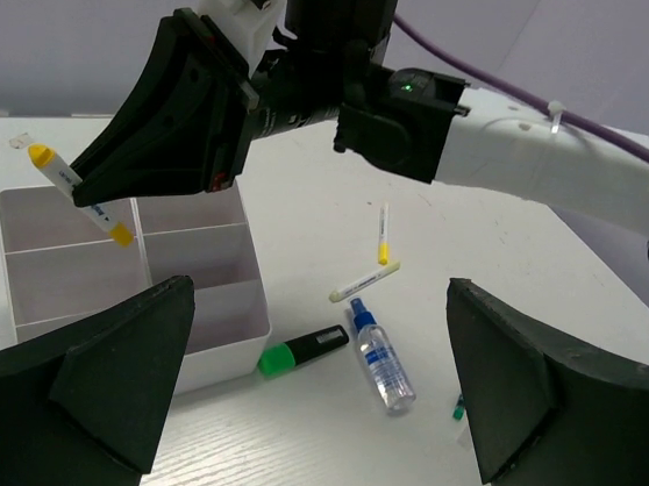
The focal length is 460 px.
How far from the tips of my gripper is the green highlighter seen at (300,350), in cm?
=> 33.3 centimeters
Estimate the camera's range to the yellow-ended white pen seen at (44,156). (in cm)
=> 24.5 centimeters
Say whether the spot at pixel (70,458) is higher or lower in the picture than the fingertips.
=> lower
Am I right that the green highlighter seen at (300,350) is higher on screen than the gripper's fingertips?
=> no
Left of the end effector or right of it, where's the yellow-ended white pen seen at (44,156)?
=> left
